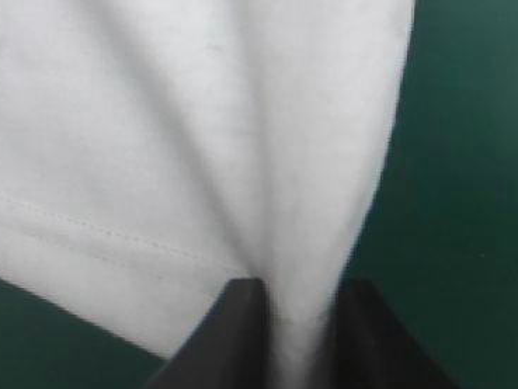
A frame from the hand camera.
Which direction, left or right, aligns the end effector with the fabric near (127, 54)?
Left.

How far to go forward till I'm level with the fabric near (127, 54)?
0.06 m.

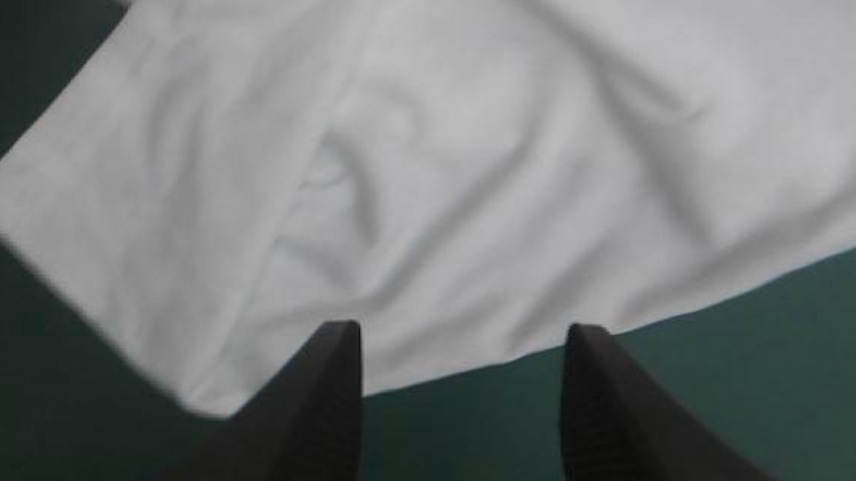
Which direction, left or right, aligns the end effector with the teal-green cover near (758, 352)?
Right.

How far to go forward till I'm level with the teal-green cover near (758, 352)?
0.13 m.

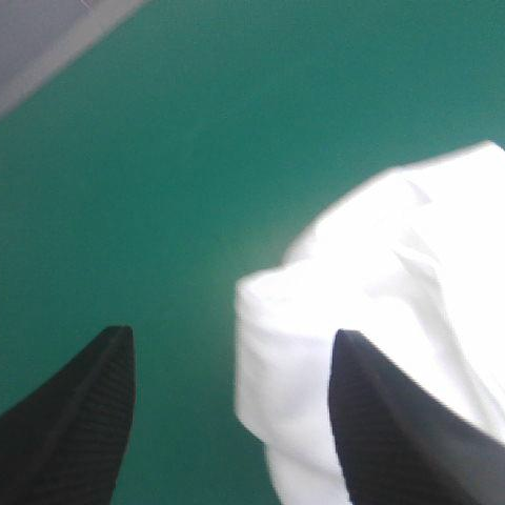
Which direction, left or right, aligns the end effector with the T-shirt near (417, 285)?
Right.

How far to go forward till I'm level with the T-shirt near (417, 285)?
0.10 m.

